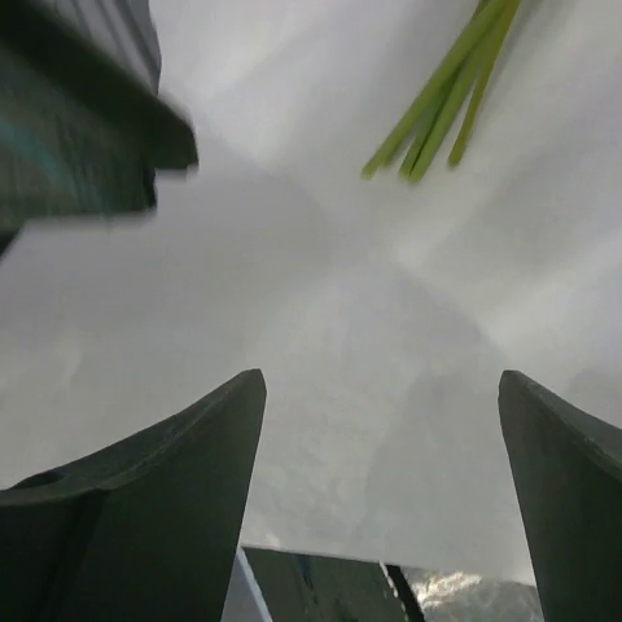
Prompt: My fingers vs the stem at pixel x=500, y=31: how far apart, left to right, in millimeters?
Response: Around 46 mm to the right.

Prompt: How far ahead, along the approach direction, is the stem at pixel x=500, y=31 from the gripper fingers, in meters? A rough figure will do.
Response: About 0.12 m.

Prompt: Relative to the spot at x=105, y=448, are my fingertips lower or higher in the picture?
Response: The fingertips are higher in the picture.

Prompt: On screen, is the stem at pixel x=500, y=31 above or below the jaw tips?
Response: The stem at pixel x=500, y=31 appears above the jaw tips in the photo.

